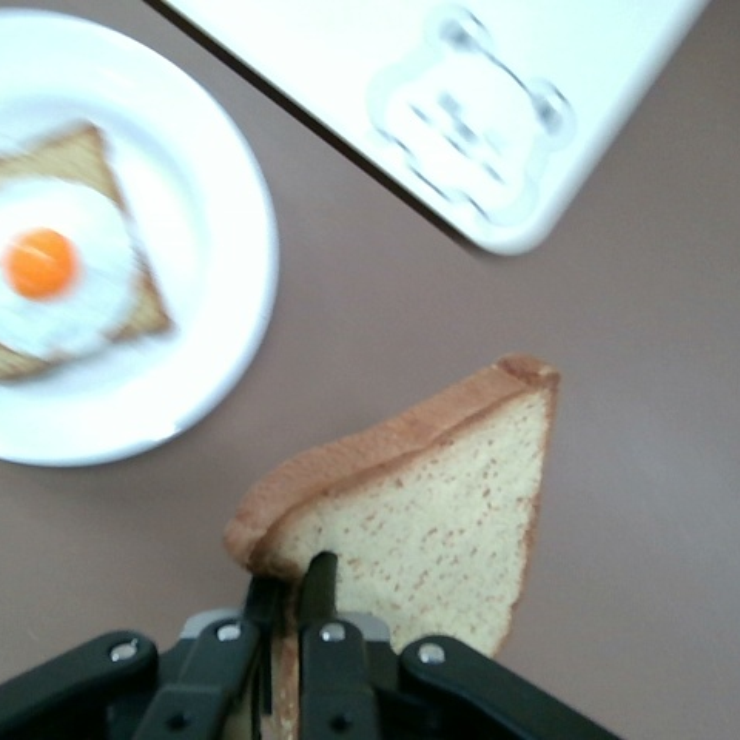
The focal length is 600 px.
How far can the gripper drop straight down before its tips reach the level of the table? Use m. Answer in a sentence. The drop is 0.207 m.
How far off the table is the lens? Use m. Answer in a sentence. The camera is at 0.363 m.
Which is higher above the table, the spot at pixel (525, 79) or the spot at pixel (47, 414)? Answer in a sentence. It's the spot at pixel (47, 414).
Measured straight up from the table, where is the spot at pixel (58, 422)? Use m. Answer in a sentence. Its height is 0.024 m.
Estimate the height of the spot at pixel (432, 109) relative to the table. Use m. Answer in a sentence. It's 0.000 m up.
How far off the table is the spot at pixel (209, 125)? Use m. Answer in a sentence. It's 0.030 m up.
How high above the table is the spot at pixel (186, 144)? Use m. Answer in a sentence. It's 0.025 m up.
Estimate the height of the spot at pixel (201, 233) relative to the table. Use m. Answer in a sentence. Its height is 0.017 m.
